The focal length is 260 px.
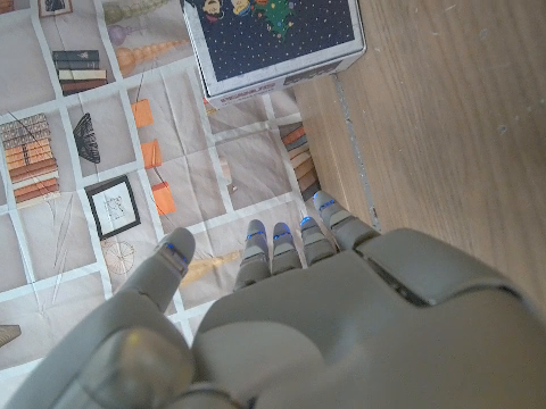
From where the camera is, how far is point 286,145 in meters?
0.57

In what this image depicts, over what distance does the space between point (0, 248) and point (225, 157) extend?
51.3 centimetres

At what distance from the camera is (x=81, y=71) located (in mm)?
585

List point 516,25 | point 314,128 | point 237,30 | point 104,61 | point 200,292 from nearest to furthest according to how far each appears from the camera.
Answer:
point 516,25, point 237,30, point 314,128, point 200,292, point 104,61

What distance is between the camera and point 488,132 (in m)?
0.14

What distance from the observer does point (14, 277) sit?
0.54 metres

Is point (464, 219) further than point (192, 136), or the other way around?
point (192, 136)

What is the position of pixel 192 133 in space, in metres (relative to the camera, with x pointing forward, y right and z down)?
(0.574, -0.179, -0.145)

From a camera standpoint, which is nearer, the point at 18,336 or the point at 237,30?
the point at 237,30

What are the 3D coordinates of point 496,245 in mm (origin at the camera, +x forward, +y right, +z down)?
(151, 134, 23)

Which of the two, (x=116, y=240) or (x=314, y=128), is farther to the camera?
(x=116, y=240)

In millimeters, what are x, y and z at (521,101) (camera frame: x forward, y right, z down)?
(118, 115, -44)

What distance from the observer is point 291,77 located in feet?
0.82

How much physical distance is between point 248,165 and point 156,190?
8.09 inches

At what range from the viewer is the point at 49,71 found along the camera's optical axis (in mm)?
584

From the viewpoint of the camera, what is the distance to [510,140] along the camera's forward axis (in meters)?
0.13

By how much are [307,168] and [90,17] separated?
1.933 ft

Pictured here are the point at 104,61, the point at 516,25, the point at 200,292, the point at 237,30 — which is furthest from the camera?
the point at 104,61

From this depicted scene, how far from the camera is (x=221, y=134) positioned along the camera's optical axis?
1.883 feet

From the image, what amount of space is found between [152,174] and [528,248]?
0.59m

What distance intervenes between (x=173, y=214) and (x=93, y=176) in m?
0.19

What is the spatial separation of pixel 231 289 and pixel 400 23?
0.48 meters

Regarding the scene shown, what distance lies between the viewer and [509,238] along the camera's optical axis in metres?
0.14
